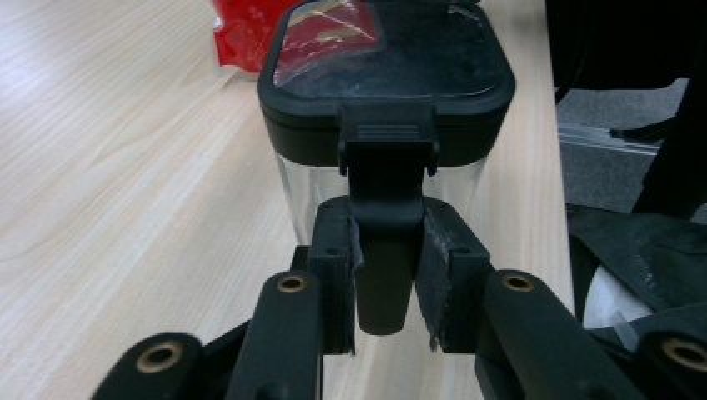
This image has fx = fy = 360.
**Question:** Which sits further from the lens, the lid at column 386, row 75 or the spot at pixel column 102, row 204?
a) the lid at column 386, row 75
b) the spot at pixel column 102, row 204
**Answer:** b

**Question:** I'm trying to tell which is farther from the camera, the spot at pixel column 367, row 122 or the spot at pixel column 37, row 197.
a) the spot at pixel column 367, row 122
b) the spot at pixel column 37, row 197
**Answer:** b

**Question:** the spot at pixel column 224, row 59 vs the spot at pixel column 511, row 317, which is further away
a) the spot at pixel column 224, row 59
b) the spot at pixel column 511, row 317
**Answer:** a

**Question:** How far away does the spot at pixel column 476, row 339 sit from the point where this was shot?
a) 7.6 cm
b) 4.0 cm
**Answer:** a

